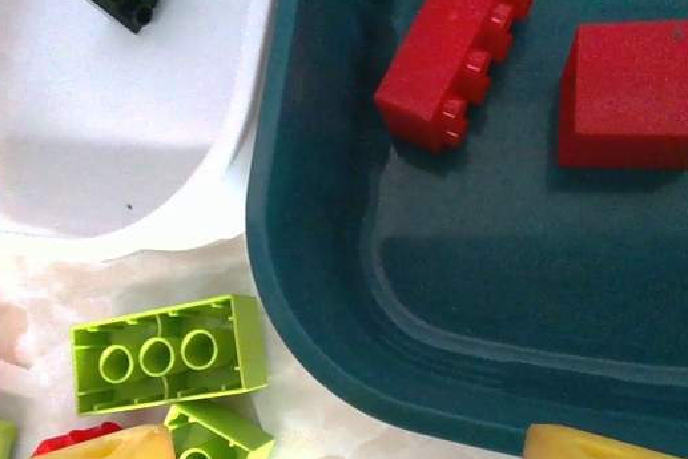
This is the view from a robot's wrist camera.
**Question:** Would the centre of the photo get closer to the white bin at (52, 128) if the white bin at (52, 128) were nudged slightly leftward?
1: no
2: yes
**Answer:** 1

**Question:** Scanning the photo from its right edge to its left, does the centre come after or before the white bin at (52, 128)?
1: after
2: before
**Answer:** 2

